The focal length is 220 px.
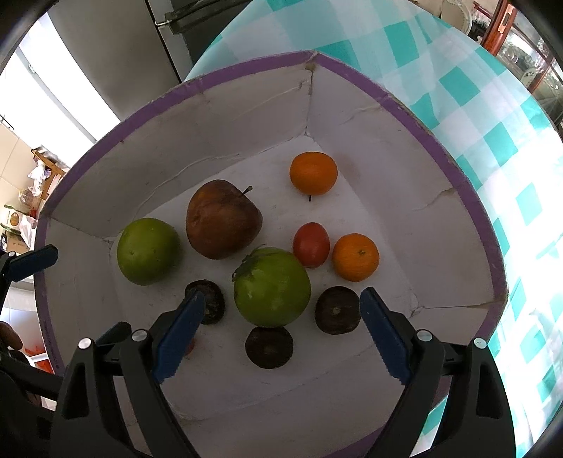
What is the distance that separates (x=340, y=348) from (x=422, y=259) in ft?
0.360

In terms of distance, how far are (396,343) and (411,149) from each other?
133mm

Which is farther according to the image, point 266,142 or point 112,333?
point 266,142

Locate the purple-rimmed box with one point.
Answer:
(491, 254)

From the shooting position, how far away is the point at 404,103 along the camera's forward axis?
208 millimetres

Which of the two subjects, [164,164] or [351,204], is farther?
[351,204]

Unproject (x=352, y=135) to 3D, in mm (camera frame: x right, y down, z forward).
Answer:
(66, -93, 177)

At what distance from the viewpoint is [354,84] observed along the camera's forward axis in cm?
13.4

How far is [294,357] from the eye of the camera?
0.173m

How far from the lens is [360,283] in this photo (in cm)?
18.8

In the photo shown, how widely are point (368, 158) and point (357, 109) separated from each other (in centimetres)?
4.6

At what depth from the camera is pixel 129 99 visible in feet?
1.747

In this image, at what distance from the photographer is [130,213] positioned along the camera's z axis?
19.3 cm

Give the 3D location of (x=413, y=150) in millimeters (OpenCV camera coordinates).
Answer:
(98, -63, 128)

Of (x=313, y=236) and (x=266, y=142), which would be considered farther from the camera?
(x=266, y=142)

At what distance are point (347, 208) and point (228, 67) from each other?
0.168m

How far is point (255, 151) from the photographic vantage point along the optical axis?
0.735 feet

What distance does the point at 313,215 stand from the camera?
0.680 feet
